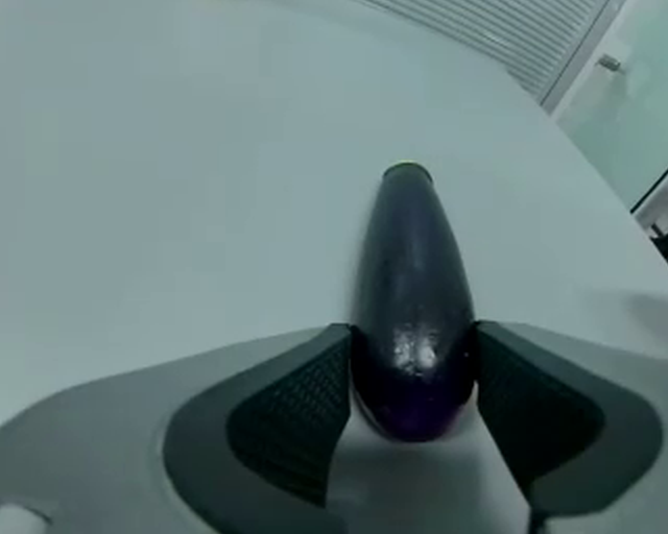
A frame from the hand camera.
* **the spot at (529, 351) distance to camera:** 75 millimetres
* **point-to-point distance the spot at (261, 7)–the spot at (418, 126):** 339 millimetres
* **eggplant visible:** Yes
